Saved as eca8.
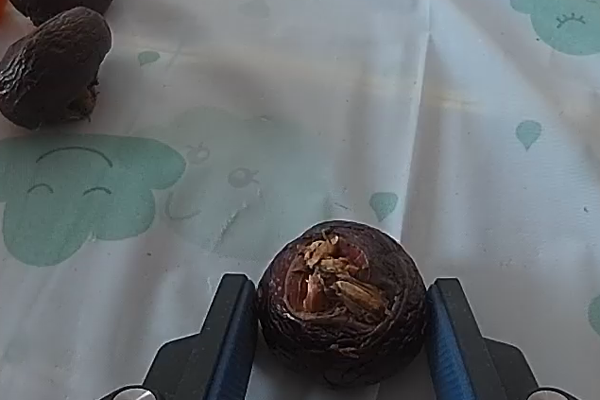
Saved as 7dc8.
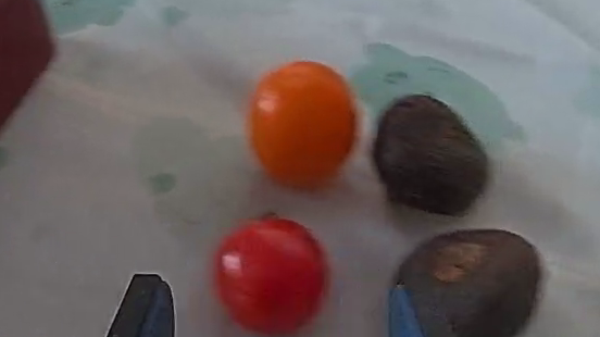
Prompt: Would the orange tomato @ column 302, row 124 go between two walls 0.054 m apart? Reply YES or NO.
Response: YES

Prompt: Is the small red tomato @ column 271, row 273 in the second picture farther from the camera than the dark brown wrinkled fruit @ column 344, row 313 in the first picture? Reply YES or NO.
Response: YES

